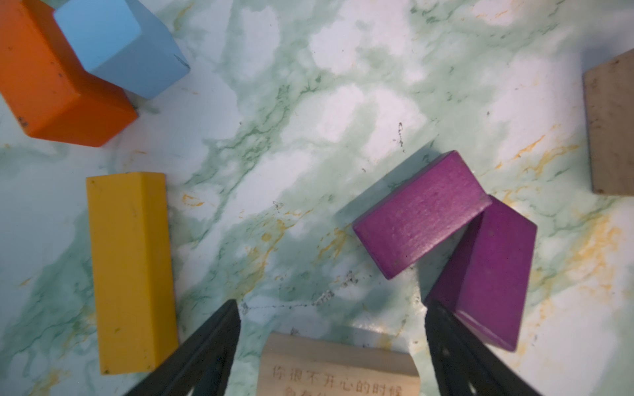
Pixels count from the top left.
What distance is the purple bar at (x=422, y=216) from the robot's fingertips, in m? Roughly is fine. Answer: 0.06 m
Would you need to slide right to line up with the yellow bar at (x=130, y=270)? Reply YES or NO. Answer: NO
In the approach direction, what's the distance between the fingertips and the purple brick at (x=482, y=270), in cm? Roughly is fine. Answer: 1 cm
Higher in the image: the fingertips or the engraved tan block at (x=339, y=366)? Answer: the fingertips
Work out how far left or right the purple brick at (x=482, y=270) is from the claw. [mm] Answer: 69 mm right
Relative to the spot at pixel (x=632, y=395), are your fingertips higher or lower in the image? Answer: higher
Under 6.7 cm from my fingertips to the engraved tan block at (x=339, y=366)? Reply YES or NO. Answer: YES
